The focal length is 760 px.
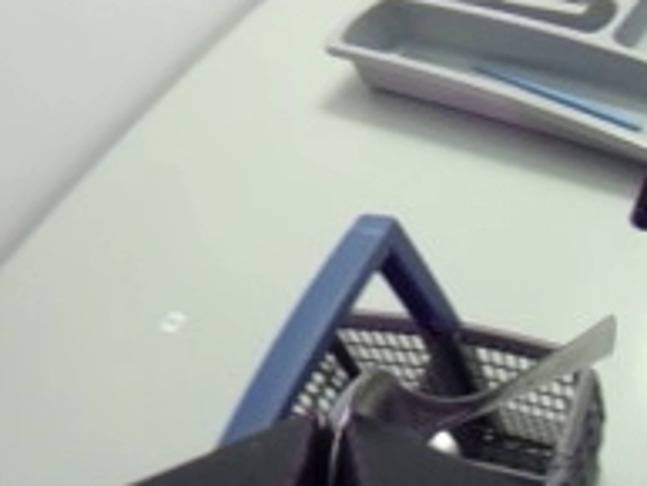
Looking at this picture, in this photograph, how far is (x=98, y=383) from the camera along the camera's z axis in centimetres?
58.9

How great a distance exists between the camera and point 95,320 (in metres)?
0.642

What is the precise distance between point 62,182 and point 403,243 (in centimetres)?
60.3

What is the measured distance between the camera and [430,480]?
0.075 meters

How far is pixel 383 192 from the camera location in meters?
0.606

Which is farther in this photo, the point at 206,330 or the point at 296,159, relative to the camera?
the point at 296,159

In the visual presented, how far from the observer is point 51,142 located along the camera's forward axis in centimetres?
77.8

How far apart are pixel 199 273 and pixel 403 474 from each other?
0.561 meters

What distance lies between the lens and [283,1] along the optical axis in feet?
2.923

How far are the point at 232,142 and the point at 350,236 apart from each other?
0.469m

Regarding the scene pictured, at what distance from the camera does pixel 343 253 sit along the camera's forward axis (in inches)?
10.92

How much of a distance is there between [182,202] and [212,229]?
2.45 inches

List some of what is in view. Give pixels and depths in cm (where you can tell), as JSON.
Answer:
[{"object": "grey organizer", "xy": [561, 1], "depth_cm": 67.9}, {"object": "basket", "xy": [460, 380]}]

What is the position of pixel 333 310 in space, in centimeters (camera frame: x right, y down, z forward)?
(0.3, 2.3, 25.7)

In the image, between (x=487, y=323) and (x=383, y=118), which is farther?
(x=383, y=118)

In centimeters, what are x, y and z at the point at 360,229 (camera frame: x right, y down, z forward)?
(1.4, -0.5, 28.6)

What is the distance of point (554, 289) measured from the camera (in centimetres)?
48.4

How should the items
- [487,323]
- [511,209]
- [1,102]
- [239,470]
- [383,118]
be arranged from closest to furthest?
1. [239,470]
2. [487,323]
3. [511,209]
4. [383,118]
5. [1,102]
